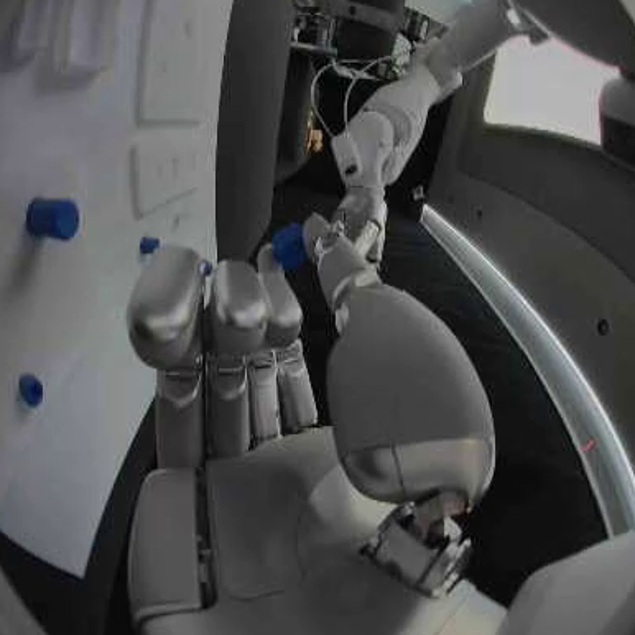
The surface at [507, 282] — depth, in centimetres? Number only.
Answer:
130.3
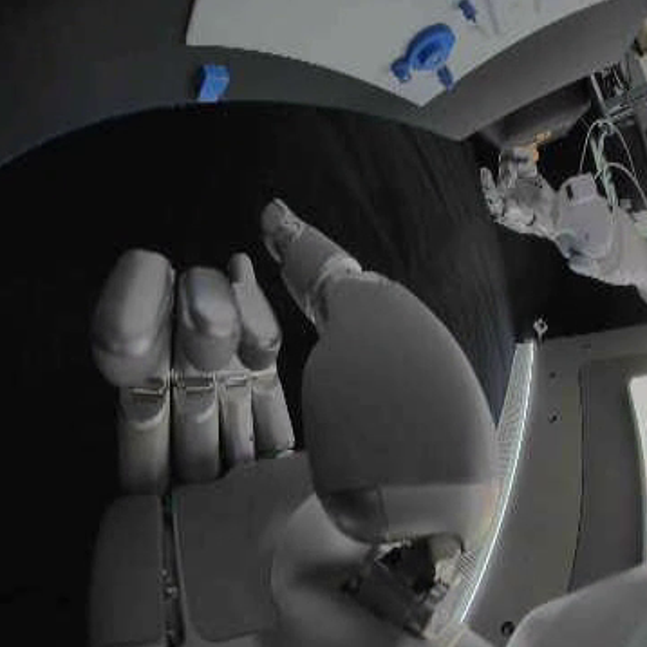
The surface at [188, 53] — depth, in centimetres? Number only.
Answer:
12.1
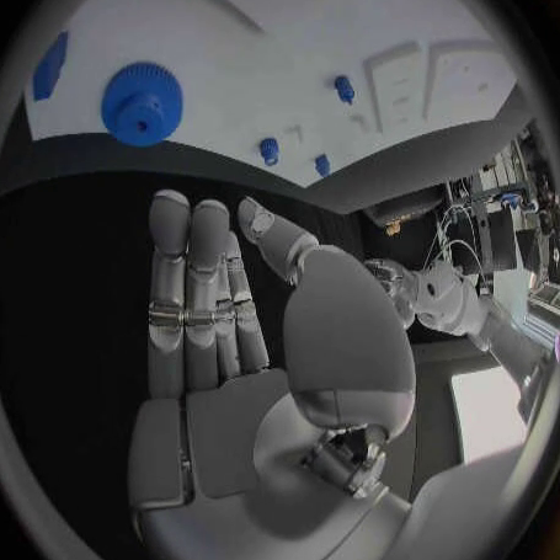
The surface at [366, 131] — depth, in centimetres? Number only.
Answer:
15.5
